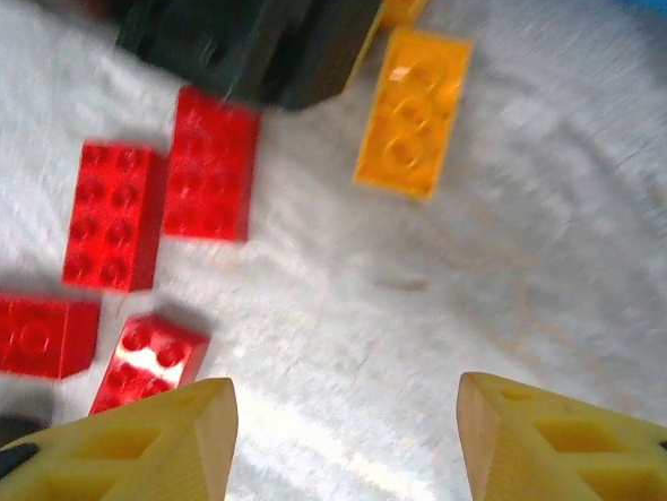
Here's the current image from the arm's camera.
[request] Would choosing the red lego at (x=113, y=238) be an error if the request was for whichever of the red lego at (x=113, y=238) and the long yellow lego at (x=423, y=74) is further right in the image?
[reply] yes
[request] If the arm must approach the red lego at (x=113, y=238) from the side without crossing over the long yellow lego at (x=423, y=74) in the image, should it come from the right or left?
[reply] left
